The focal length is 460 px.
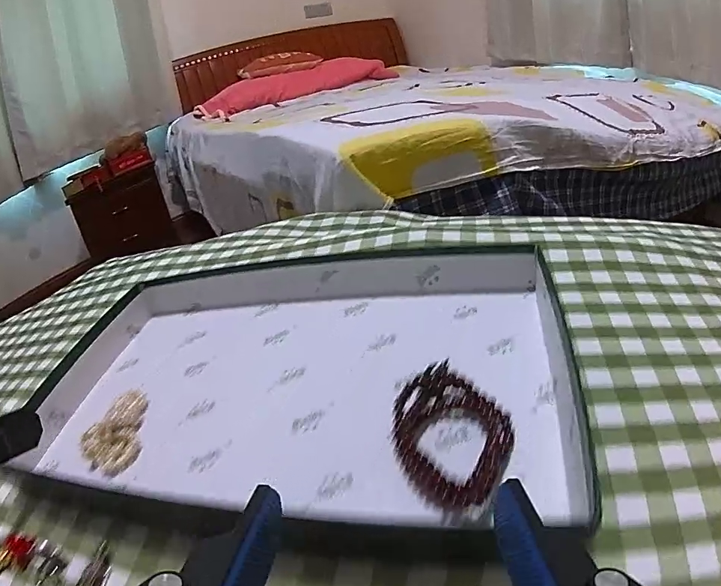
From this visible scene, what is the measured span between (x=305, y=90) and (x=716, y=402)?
2108mm

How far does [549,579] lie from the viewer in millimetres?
67

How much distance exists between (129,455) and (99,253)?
210.0 centimetres

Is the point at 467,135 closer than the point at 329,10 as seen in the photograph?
Yes

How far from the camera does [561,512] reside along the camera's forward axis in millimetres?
158

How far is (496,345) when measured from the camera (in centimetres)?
26.3

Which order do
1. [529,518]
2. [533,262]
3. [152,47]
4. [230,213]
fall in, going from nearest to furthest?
[529,518], [533,262], [230,213], [152,47]

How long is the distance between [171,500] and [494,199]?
1.891 ft

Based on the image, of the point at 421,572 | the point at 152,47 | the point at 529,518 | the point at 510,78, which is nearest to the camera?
the point at 529,518

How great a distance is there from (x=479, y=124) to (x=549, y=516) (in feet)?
1.821

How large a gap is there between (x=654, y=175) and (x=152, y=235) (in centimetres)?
206.6

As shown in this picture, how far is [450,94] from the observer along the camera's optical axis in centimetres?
97.8

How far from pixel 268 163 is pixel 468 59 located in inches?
77.10

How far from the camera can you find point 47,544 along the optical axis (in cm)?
18.4

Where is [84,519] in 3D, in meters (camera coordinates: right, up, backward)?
(-0.157, -0.117, -0.198)

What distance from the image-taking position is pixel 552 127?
0.657 m

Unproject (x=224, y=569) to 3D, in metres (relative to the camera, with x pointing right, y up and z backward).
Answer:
(-0.027, -0.051, -0.073)

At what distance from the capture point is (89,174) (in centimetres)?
186.7

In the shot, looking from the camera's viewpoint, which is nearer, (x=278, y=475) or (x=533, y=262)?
(x=278, y=475)

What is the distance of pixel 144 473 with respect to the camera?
22.2cm

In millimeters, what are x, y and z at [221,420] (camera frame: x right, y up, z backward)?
(-81, -71, -250)

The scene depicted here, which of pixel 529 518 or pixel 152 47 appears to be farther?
pixel 152 47

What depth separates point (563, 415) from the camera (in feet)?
0.641
